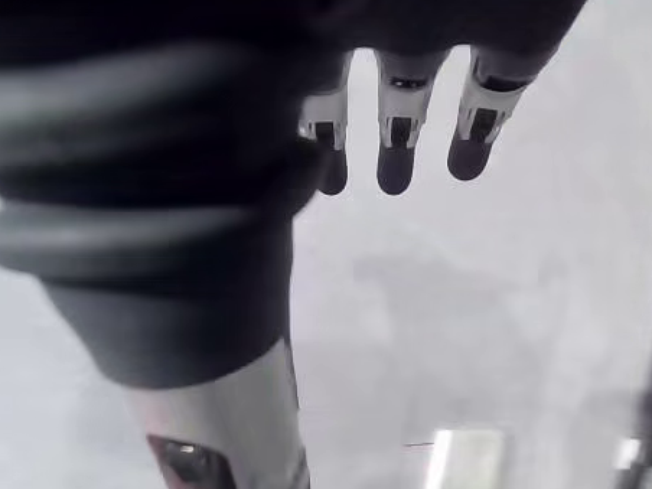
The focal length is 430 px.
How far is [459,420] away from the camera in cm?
39.6

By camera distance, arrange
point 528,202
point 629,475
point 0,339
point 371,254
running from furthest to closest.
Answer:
point 629,475 → point 528,202 → point 371,254 → point 0,339

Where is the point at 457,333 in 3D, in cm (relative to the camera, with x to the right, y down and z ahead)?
(12.2, 8.2, 38.8)

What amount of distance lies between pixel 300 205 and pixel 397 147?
9.9 cm

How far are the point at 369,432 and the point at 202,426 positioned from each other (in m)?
0.32

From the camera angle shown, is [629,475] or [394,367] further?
[629,475]

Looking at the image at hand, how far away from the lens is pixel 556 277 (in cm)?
46.3

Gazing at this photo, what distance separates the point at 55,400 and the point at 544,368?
1.496ft

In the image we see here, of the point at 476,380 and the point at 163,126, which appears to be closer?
the point at 163,126

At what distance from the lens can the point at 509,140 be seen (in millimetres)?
410

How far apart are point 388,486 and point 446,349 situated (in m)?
0.13

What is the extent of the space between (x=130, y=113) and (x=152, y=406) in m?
0.04

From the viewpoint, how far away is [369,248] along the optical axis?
1.092 ft

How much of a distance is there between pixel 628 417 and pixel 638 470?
0.234 feet

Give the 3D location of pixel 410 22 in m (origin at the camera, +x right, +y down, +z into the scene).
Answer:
(0.012, -0.032, 0.067)

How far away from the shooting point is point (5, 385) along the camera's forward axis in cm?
21.4

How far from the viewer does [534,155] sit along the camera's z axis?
430 mm

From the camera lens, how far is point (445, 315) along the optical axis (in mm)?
378

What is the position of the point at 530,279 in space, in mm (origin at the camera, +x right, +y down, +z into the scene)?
(211, 36, 439)

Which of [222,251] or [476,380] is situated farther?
[476,380]

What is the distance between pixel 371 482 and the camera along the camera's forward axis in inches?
13.55

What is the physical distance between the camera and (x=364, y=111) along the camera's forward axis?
0.33 m

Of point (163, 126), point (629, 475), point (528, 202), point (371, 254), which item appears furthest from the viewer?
point (629, 475)
